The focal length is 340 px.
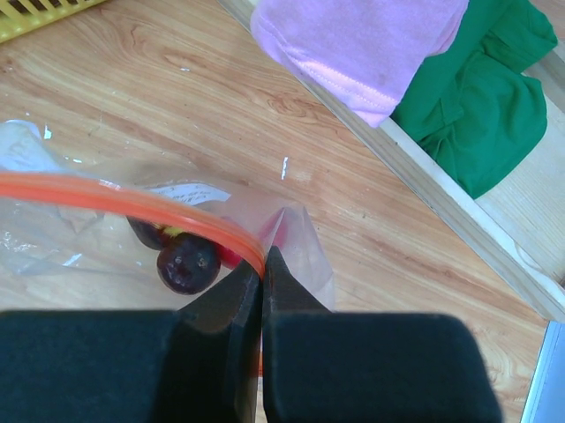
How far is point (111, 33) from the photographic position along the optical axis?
374 mm

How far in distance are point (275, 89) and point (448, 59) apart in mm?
187

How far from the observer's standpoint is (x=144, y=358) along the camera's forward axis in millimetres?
31

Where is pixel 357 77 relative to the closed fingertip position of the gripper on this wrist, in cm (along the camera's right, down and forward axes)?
(4.9, -9.1, 3.7)

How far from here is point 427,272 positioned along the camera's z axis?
1.330ft

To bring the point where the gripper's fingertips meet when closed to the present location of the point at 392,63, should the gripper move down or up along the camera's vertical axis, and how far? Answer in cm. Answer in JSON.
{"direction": "up", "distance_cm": 9.1}

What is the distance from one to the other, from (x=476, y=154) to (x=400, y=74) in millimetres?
257

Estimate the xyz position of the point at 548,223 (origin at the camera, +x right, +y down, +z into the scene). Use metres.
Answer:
(0.339, 0.018, 0.428)

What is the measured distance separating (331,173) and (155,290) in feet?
0.761

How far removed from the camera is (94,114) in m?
0.365

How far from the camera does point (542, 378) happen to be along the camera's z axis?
1.365 ft

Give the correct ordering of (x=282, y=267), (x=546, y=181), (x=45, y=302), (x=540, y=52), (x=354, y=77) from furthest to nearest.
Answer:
(x=546, y=181) → (x=540, y=52) → (x=45, y=302) → (x=354, y=77) → (x=282, y=267)

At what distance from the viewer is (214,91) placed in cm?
38.6

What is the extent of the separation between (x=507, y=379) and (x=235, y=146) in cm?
42.6

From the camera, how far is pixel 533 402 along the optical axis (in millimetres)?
412

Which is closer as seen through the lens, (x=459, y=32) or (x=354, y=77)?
(x=354, y=77)

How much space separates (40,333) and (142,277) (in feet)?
1.163

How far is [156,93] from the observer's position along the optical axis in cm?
37.7

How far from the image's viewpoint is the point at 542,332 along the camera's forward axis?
421mm

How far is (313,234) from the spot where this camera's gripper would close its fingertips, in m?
0.243

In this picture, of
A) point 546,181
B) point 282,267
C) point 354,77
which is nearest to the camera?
point 282,267

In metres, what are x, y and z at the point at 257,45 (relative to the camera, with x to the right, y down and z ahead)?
(-0.026, -0.190, 0.397)

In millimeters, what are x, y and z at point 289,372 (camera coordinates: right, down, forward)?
(1, 14, 30)

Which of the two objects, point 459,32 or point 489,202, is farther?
point 489,202

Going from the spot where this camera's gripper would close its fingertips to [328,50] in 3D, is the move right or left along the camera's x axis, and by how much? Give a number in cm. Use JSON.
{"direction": "right", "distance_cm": 3.2}

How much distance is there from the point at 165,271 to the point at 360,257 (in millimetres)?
220

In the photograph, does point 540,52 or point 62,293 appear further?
point 540,52
